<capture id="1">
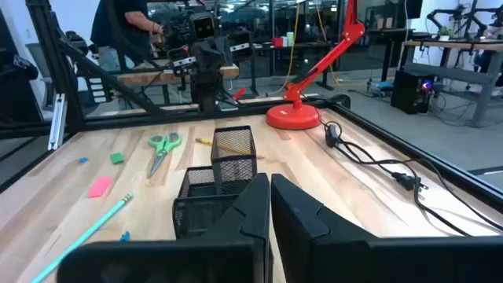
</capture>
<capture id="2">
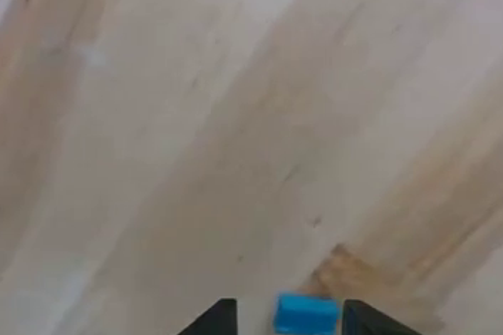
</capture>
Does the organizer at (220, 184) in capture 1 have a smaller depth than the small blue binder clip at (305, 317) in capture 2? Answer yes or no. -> No
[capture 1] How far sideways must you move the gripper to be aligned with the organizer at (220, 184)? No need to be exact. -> Left: 2 in
